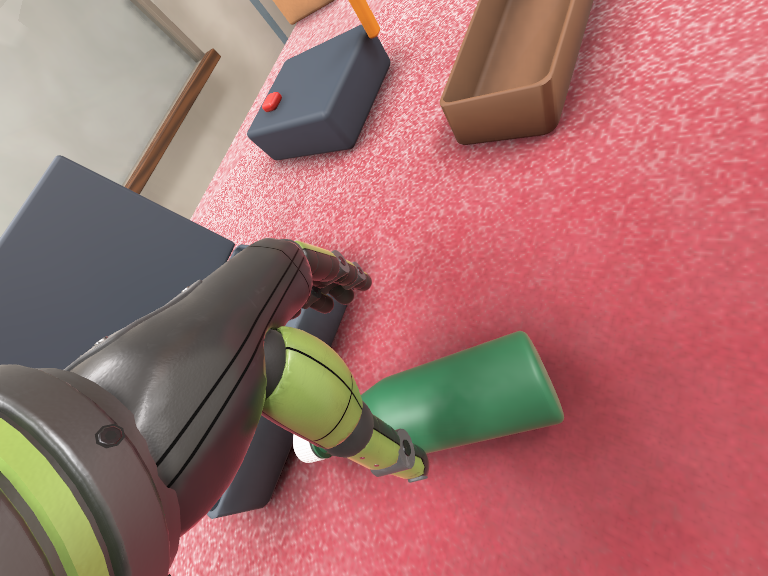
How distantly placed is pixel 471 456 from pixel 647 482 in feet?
0.291

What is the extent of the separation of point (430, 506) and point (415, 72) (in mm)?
458

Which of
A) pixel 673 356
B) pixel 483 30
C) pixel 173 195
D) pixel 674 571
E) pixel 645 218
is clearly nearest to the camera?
pixel 674 571

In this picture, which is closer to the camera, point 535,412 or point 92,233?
point 535,412

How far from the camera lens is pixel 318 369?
0.098 meters

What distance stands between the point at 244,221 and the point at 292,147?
13.8cm

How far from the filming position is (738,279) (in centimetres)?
16.5

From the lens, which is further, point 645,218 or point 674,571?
point 645,218

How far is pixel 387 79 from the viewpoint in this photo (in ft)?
1.385

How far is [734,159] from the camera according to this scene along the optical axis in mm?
186

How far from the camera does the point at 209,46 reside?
181.7 cm

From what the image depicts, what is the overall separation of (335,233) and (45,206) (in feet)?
0.818

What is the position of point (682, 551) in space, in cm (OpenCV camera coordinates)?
(13.6, 12.0, 14.1)

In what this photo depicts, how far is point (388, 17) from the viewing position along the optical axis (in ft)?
1.602

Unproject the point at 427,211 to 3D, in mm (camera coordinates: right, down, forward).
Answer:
(42, -73, 297)

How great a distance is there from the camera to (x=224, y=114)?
193.7cm

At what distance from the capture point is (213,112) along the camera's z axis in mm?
1888

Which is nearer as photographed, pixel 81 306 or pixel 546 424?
pixel 546 424

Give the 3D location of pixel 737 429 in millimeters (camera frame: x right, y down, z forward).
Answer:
(167, 67, 146)

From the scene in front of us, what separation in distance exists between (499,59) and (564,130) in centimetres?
12.5

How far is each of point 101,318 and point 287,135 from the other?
29.9 centimetres

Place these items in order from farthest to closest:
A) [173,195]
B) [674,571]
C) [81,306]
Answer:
[173,195] → [81,306] → [674,571]

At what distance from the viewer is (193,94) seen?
5.324 ft
